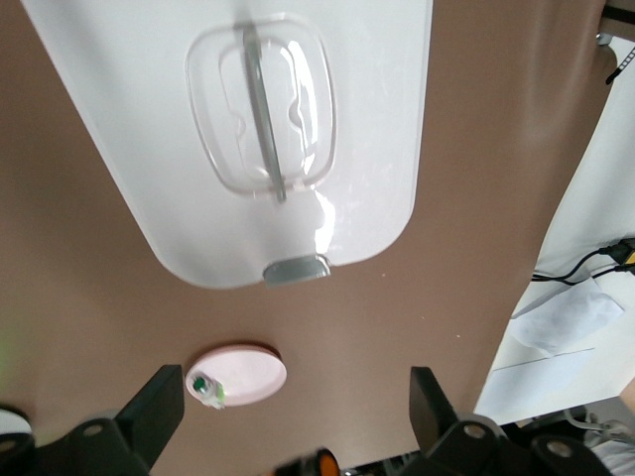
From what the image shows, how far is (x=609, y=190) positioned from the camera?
61.9 cm

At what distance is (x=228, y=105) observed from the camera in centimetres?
26.1

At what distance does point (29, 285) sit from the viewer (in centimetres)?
50.8

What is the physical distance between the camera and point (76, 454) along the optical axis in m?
0.095

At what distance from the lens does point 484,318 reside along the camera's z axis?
0.787 meters

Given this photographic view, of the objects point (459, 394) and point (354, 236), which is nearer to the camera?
point (354, 236)

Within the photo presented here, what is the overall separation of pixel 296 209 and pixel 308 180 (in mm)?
28

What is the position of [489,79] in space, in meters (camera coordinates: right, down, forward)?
(0.198, -0.191, 0.447)

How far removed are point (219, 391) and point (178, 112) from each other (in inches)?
24.31

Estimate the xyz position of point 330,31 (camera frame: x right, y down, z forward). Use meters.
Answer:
(0.006, -0.134, 0.243)

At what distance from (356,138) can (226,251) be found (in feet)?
0.486

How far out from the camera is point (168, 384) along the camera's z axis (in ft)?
0.444

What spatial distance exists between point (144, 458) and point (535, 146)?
1.873 feet

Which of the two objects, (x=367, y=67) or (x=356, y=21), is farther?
(x=367, y=67)

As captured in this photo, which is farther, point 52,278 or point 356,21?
point 52,278

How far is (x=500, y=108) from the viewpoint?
476 mm

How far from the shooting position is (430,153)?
499 millimetres

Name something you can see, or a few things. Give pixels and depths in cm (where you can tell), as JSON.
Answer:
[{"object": "pink plate", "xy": [238, 375], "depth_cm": 72.3}, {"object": "small clear-and-green switch", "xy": [202, 387]}]
